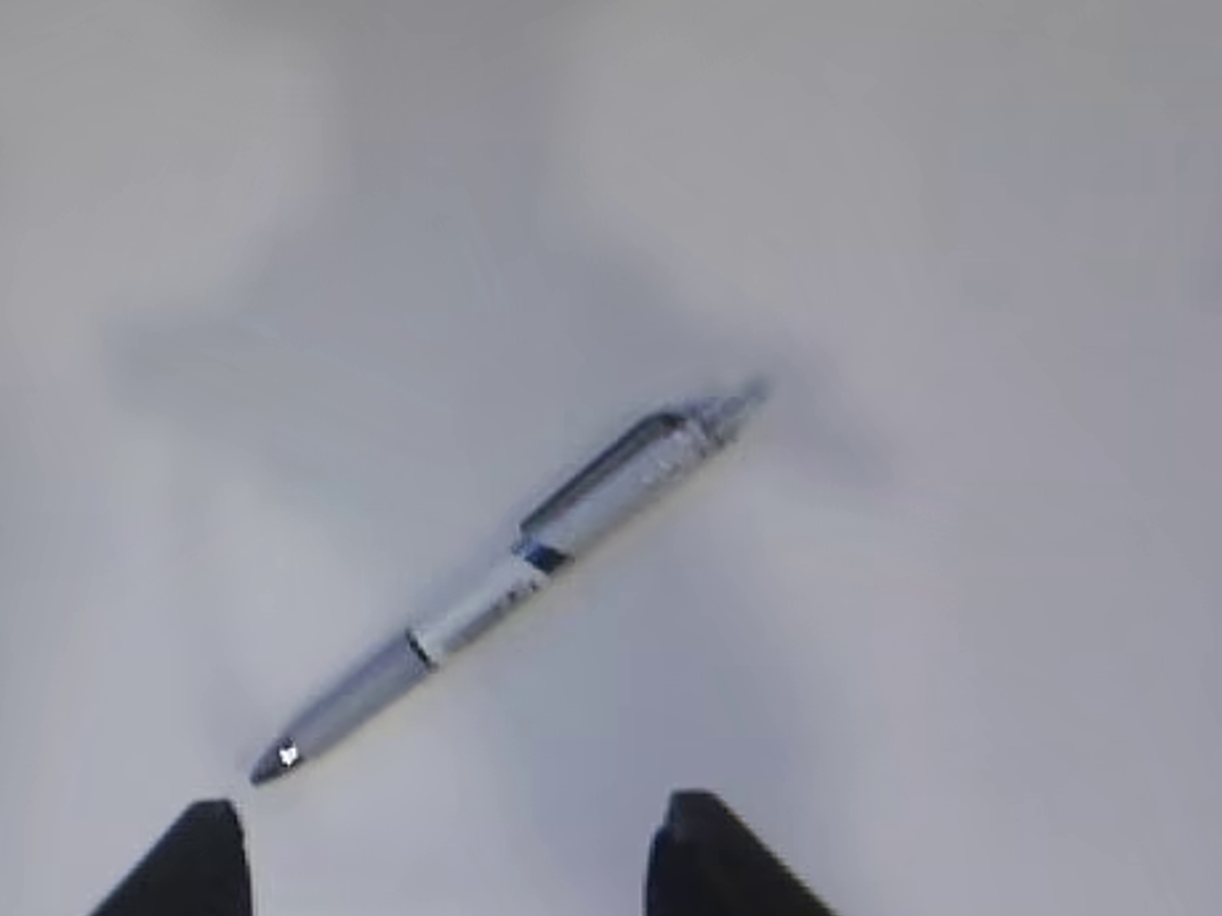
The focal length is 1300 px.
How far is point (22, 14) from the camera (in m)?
0.342
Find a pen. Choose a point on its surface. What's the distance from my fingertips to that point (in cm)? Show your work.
Where the fingertips would meet: at (440, 833), depth ≈ 12.1 cm
Pen: at (664, 448), depth ≈ 29.4 cm
Forward = object depth - fingertip depth = 29.4 - 12.1 = 17.3 cm
Right of the fingertips ≈ 4.9 cm
Down from the fingertips ≈ -5.0 cm
Straight-line distance = √(forward² + right² + down²) = √(17.3² + 4.9² + (-5.0)²) = 18.7 cm
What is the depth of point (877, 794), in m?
0.290
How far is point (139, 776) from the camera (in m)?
0.337
